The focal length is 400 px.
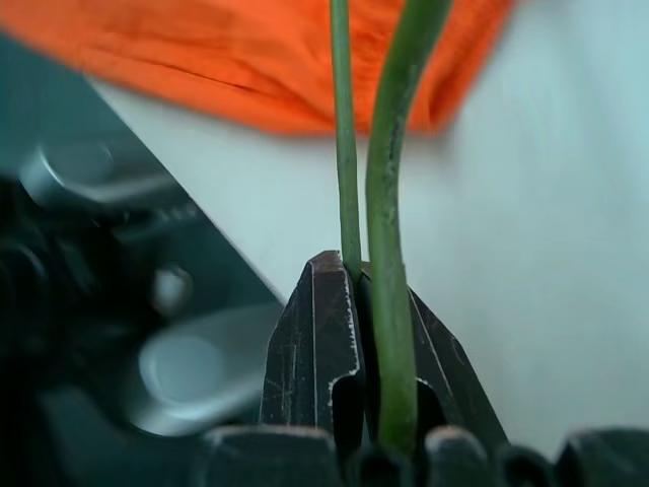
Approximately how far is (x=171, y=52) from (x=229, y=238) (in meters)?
0.120

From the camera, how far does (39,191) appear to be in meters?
0.403

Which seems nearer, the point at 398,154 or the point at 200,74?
the point at 398,154

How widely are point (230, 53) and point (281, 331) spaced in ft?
0.646

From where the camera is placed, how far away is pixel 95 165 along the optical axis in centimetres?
42.9

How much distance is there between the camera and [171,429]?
308 mm

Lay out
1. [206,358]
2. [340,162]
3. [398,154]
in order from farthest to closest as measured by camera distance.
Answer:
1. [206,358]
2. [340,162]
3. [398,154]

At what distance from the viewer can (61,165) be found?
40.7 centimetres

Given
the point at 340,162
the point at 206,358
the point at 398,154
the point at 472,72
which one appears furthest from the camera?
the point at 206,358

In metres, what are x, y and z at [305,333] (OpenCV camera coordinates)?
(-0.002, 0.015, 0.064)

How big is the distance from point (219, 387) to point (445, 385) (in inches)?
12.29

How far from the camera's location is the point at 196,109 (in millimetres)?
233

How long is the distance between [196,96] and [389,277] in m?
0.202

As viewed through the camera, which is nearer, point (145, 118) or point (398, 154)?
point (398, 154)

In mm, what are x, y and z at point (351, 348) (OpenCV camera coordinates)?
(5, 16, 60)

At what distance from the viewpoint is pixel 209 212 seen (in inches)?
8.55

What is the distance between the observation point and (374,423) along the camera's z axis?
0.209ft

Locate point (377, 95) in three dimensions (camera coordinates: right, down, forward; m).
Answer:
(0.009, -0.022, 0.061)

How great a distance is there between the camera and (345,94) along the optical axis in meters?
0.089

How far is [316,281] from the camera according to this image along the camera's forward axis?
74 mm

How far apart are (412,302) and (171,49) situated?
0.232 metres

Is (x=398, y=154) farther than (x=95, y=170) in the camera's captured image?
No

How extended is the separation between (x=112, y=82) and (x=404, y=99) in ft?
0.827
